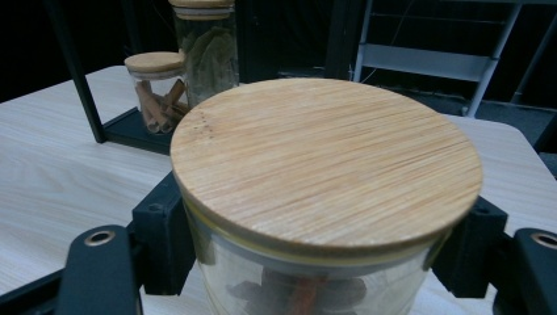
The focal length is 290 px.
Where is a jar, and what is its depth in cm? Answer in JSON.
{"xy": [155, 68], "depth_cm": 31.2}
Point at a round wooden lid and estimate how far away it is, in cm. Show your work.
Location: (327, 172)
Edges: (174, 171), (481, 171)
Apparent size = 481 - 174 = 307 px
True size ≈ 6.6 cm
Depth = focal length × true size / apparent size = 290 × 6.6 / 307 = 6.2 cm
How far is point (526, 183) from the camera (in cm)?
32.0
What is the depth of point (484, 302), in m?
0.21
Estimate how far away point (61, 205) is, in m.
0.28
